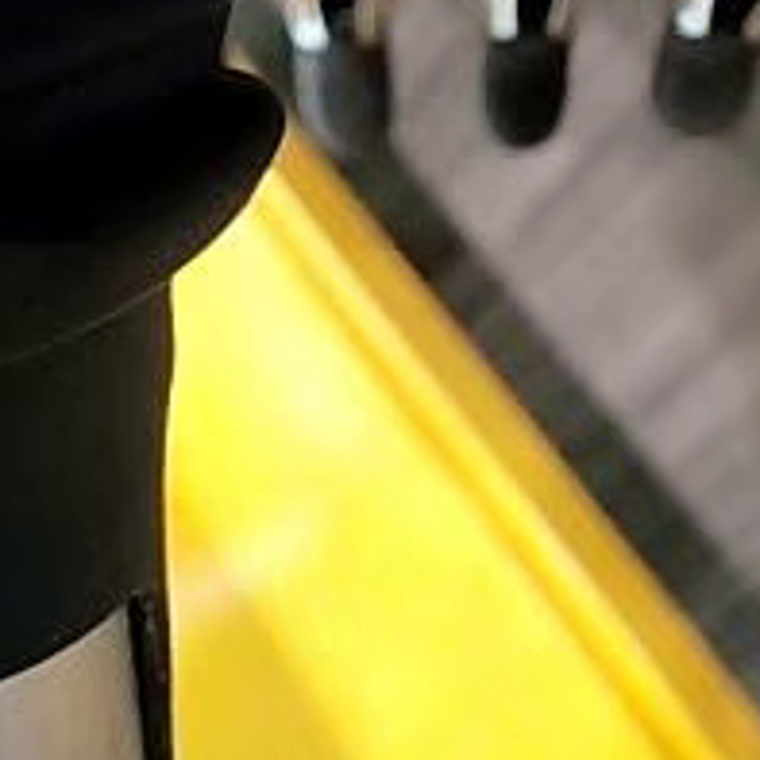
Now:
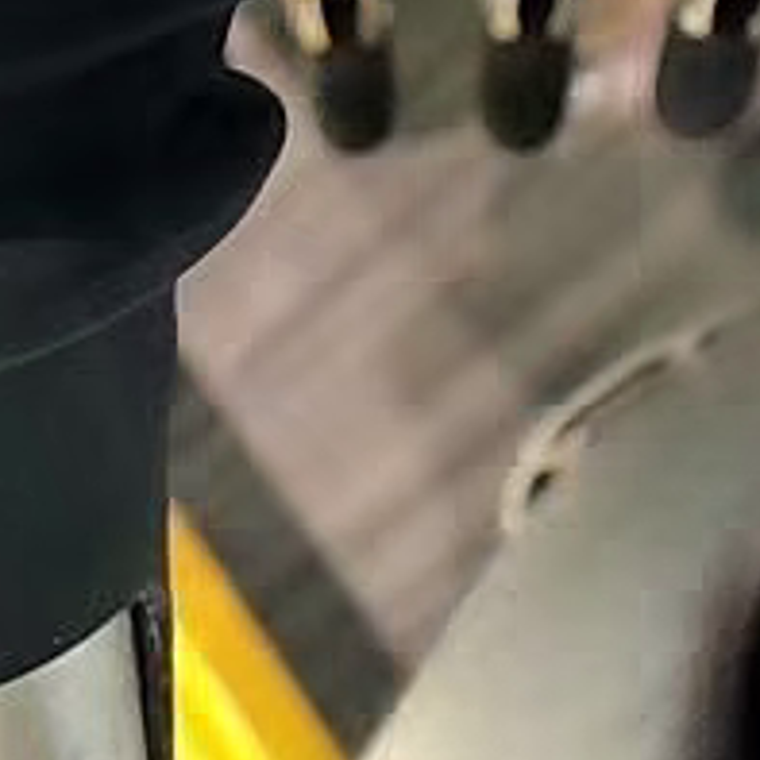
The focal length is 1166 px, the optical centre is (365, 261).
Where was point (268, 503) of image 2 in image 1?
[548, 367]
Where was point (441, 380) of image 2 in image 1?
[726, 230]
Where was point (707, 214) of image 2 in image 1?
out of view
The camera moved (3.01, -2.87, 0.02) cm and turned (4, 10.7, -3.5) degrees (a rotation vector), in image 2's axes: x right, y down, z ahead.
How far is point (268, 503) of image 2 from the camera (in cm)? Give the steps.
In image 1: (548, 367)
Lens distortion: small
Without the rotation = (548, 367) rotated by (-4, -10.7, 3.5) degrees = (320, 453)
Shift in x = 320 − 268 = 52 px
Pixels from centre = 320 − 365 = -45 px
Depth = (focal length × move right − pixels from centre × move ahead) / shift = (1166 × 3.01 − (-45) × 0.02) / 52 = (3509.66 − (-0.9)) / 52 = 3510.56 / 52 = 67.5 cm
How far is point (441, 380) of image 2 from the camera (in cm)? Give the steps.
In image 1: (726, 230)
Lens distortion: small
Without the rotation = (726, 230) rotated by (-4, -10.7, 3.5) degrees = (497, 326)
Shift in x = 497 − 441 = 56 px
Pixels from centre = 497 − 365 = 132 px
Depth = (focal length × move right − pixels from centre × move ahead) / shift = (1166 × 3.01 − 132 × 0.02) / 56 = (3509.66 − 2.64) / 56 = 3507.02 / 56 = 62.6 cm
